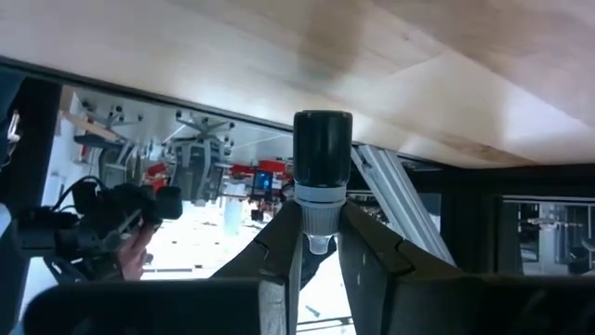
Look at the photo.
Euclidean pixel (429, 313)–the dark-capped food coloring bottle @ (322, 177) (cm) = 5
Euclidean pixel (489, 128)–pixel (575, 178) (cm) = 11
Euclidean pixel (588, 140)–pixel (367, 227) (cm) = 12
Euclidean pixel (158, 59)–pixel (401, 253) (cm) = 9
distance from camera to the dark-capped food coloring bottle @ (322, 177) (cm) = 9
